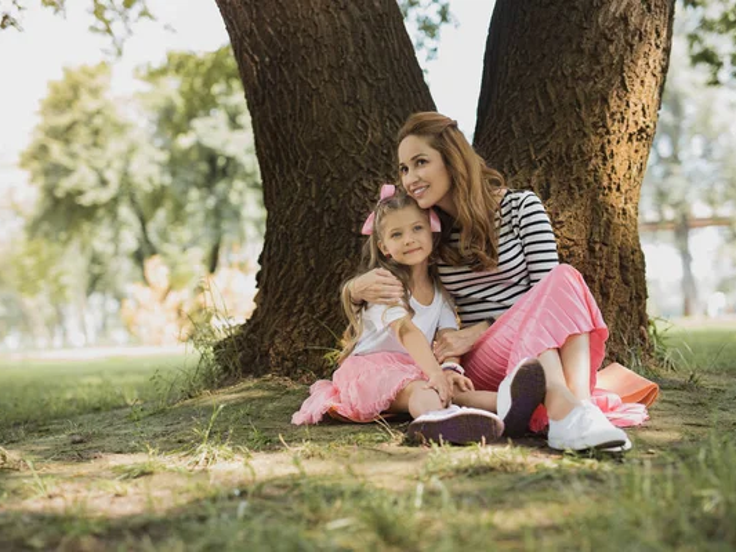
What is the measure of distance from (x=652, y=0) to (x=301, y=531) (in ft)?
14.1

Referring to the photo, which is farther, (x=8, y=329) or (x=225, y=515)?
(x=8, y=329)

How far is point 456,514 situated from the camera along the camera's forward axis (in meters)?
1.97

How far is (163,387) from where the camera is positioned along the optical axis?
6458 mm

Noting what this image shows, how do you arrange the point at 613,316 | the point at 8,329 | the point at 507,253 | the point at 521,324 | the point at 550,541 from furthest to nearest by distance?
the point at 8,329 > the point at 613,316 > the point at 507,253 > the point at 521,324 > the point at 550,541

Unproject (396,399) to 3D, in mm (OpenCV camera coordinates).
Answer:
(131, 560, 3566)

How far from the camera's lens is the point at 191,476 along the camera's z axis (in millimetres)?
2616

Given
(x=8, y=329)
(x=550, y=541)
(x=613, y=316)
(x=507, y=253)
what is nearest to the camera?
(x=550, y=541)

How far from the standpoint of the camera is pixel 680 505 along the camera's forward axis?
1.91m

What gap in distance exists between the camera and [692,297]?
35.4m

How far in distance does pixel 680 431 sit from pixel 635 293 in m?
1.88

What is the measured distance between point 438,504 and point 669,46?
4.08 meters

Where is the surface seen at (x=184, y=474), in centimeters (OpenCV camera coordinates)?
(-63, 68, 269)

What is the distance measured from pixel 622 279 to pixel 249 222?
23653 mm

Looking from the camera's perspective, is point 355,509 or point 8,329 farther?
point 8,329

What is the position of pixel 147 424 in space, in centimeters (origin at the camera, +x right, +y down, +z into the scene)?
(-117, 79, 416)

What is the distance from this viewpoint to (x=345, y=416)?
368 cm

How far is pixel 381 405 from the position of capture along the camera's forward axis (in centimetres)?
356

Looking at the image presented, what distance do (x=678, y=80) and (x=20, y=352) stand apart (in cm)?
2981

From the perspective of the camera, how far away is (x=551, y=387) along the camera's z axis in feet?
9.66

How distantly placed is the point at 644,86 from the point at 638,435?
2.71m

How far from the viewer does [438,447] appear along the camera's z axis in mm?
2880

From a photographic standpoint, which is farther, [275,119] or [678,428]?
[275,119]
